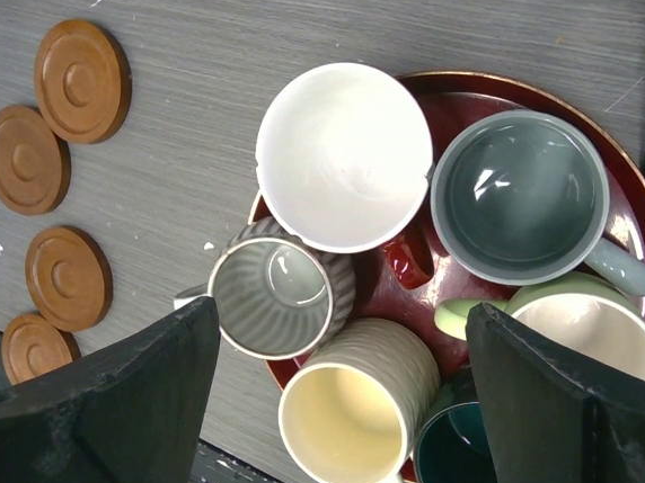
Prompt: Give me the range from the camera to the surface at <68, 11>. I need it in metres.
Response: It's about 0.466 metres away.

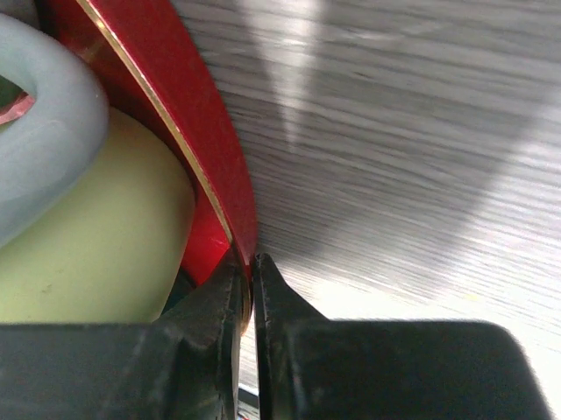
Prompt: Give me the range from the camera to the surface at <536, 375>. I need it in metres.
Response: It's about 0.033 metres away.

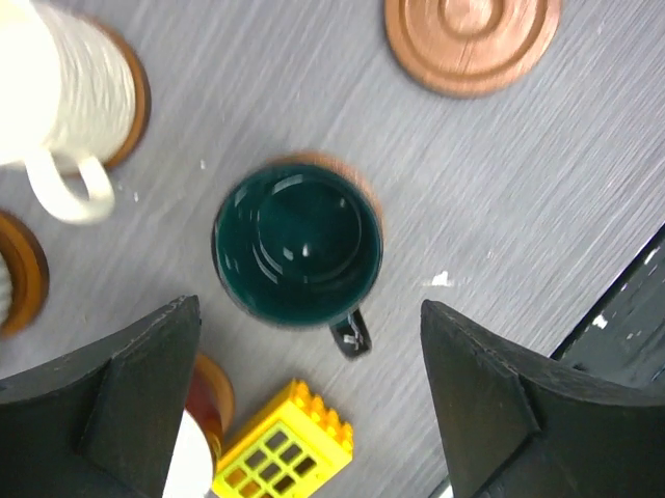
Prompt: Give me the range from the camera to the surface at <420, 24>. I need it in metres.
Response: It's about 0.288 metres away.

